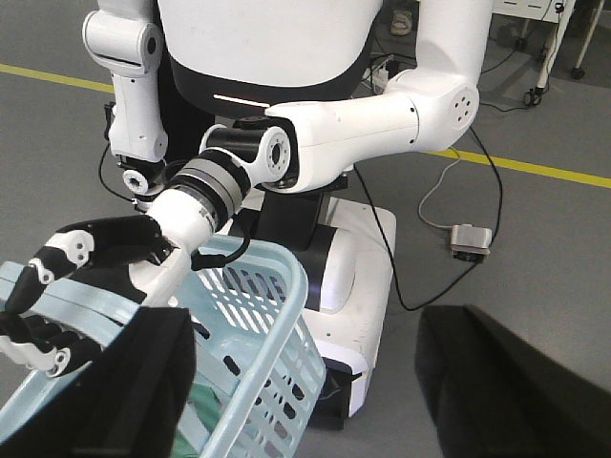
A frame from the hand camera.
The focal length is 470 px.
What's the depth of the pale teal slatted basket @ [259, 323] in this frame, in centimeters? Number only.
68.7

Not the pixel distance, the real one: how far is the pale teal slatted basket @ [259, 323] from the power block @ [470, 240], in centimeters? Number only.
100.1

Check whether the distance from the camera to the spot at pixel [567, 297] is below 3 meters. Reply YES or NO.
YES.

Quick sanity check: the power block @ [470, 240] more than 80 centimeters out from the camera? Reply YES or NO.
YES.

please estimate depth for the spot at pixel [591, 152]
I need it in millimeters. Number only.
1920

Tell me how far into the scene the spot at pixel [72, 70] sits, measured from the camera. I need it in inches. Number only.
88.0

